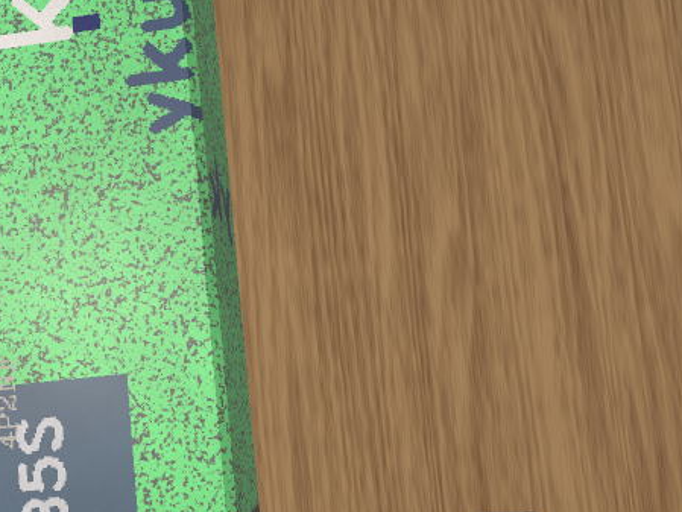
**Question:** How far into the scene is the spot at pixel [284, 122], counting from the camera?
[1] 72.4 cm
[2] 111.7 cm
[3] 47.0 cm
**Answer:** [2]

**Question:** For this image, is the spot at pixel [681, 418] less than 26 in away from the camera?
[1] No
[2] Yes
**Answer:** [1]

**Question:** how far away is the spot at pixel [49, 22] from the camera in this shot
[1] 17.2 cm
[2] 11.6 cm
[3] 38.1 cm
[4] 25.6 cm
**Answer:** [1]

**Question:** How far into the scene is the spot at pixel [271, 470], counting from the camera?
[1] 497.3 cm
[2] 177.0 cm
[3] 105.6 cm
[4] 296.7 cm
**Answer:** [3]

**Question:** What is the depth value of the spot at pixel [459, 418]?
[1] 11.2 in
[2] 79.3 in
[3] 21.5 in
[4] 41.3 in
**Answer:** [4]

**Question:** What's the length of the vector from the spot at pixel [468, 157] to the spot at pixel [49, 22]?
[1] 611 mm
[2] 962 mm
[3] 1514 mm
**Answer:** [2]

